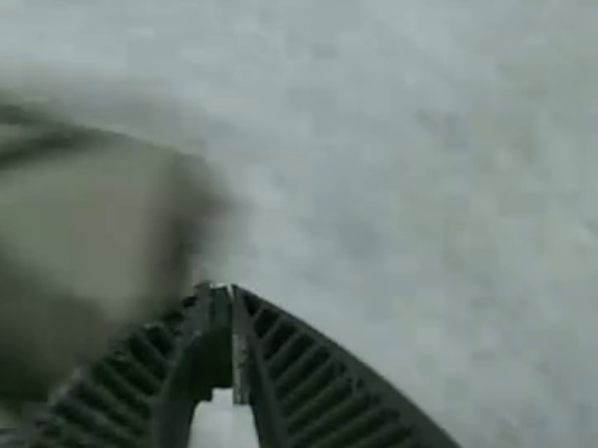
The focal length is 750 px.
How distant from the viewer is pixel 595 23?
18.0 cm

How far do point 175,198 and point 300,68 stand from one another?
0.041m

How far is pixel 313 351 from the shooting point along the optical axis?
11.3 cm

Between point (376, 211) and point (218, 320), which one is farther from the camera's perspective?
point (376, 211)

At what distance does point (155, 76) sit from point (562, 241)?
10.5 centimetres

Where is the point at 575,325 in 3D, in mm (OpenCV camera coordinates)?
(68, 25, 189)

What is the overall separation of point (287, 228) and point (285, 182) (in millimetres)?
11

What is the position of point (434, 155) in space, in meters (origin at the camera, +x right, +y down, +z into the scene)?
(0.032, -0.016, 0.178)

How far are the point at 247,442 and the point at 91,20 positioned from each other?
103mm

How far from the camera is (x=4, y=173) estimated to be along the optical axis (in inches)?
6.37

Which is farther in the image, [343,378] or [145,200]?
[145,200]

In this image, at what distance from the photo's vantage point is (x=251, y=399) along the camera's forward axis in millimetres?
116

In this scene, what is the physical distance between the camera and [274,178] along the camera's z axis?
6.76 inches

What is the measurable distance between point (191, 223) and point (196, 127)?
2.2 cm

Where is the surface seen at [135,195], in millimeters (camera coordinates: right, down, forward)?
(-37, -6, 167)

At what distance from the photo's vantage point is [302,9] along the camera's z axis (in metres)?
0.168

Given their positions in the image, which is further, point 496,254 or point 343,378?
point 496,254

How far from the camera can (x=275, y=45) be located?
0.552ft

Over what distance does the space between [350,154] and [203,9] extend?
0.047 metres

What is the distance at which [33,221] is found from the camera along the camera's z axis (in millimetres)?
164

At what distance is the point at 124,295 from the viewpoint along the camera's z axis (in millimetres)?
169
